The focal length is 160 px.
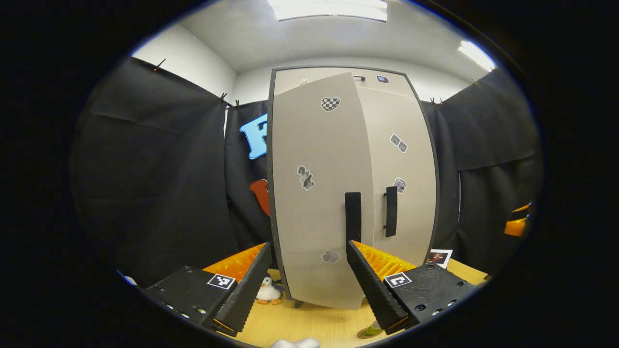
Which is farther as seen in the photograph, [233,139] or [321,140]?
[233,139]

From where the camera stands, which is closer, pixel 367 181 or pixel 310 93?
pixel 367 181

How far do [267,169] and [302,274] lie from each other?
0.345 metres

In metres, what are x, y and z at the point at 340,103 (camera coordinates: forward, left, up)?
(0.326, -0.064, 0.195)

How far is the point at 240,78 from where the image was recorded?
4.575ft

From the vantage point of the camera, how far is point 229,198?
38.64 inches

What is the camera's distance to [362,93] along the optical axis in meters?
0.380

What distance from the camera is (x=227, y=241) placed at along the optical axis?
0.882 meters

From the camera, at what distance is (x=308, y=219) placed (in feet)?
1.166

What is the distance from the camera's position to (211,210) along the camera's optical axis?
0.793 metres

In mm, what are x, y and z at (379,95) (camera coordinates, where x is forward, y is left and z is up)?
(383, -202, 279)

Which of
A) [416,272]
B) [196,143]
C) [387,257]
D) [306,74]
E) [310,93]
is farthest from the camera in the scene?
[196,143]

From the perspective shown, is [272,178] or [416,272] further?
[272,178]

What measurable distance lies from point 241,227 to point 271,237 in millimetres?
234

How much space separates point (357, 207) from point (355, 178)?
6.9 centimetres

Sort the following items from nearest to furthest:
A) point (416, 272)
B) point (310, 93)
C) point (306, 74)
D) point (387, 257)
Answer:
point (416, 272) → point (387, 257) → point (310, 93) → point (306, 74)

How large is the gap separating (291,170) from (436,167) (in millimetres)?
430

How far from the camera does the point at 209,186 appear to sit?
0.796 meters

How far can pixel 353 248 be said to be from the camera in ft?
0.419

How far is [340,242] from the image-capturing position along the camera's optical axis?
0.327 m

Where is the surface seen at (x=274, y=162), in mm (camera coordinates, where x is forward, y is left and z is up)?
(392, 97, 43)

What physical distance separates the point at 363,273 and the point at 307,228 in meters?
0.275

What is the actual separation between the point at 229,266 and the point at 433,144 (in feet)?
1.818
